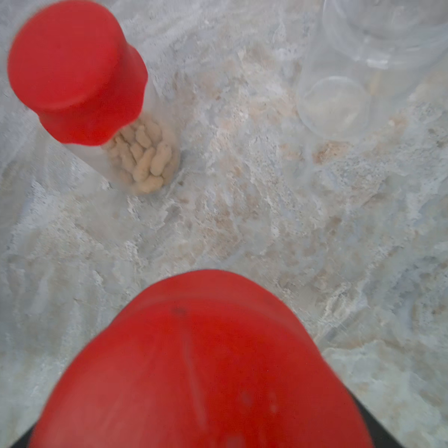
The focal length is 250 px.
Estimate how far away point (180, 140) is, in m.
0.26
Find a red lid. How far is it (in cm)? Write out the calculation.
Pixel: (76, 70)
Edge pixels: (30, 108), (124, 37)
Size in the image = sqrt((124 - 30)^2 + (108 - 37)^2) = 118 px
Physical size ≈ 6.1 cm
Depth = focal length * physical size / size in the image = 250 * 6.1 / 118 = 12.9 cm
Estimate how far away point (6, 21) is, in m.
0.33
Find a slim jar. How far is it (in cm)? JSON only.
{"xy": [373, 69], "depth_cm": 15.5}
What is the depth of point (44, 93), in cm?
13.1
